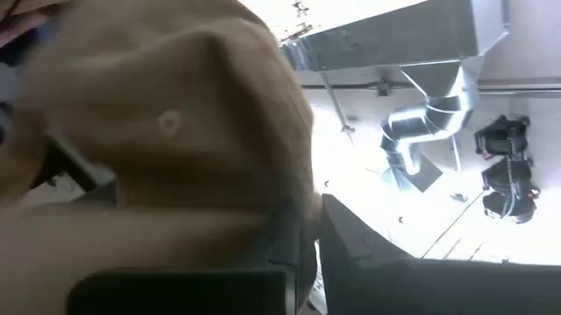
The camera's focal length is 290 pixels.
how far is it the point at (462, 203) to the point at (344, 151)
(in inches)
The distance is about 56.3 in.
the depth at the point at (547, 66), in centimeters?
148.5 cm from the camera.
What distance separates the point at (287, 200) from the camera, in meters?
Its depth is about 0.098 m.
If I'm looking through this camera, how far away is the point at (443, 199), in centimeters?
Approximately 256.6 cm.
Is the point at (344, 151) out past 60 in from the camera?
yes
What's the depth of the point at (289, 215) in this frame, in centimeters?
I'd say 8.5 cm.
